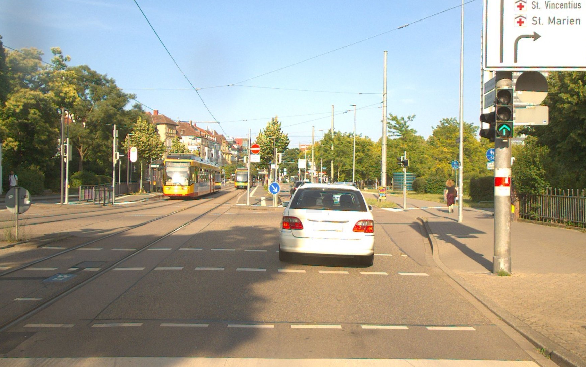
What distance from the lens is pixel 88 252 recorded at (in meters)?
11.1

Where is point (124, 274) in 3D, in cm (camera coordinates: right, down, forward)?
(-265, 136, 862)

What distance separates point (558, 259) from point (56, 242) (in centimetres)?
1090

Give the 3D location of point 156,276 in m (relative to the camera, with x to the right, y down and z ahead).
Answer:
(-2.12, 1.37, 8.50)

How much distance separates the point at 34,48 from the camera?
4702cm

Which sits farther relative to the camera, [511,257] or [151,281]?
[511,257]

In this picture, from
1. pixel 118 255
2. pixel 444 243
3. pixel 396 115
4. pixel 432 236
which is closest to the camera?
pixel 118 255

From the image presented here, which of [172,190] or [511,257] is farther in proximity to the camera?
[172,190]

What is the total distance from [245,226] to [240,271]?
30.2ft

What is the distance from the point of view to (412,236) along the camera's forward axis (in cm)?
1656

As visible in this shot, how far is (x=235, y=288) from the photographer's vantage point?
7.68m

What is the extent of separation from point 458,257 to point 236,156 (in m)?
23.2

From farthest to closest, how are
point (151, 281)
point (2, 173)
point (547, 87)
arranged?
point (547, 87) → point (2, 173) → point (151, 281)

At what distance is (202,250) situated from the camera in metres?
11.5

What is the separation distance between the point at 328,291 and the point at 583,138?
114 feet

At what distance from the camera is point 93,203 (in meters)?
31.8

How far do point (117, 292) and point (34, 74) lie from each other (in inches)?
1654

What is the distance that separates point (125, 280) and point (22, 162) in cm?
4360

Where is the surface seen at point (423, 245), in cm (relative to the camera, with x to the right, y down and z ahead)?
(341, 154, 1408)

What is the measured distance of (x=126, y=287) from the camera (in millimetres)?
7662

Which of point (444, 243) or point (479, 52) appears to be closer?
point (479, 52)

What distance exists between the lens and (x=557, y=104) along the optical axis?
3800cm

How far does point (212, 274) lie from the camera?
8694 millimetres
